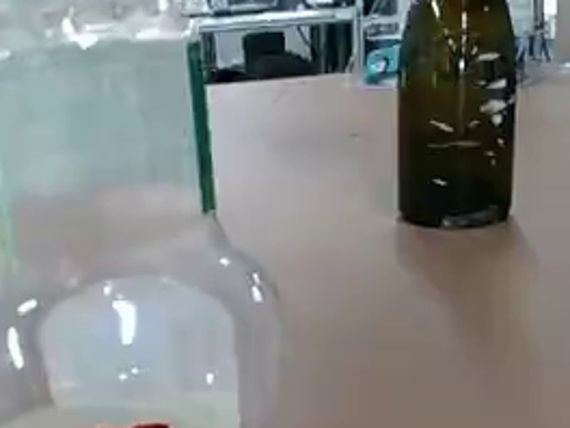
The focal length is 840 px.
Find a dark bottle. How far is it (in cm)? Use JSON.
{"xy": [460, 42], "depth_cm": 59.2}
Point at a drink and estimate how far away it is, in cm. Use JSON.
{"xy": [109, 383], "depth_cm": 12.8}
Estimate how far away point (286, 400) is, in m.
0.391
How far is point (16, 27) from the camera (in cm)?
12.2
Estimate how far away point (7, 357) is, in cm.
13.0
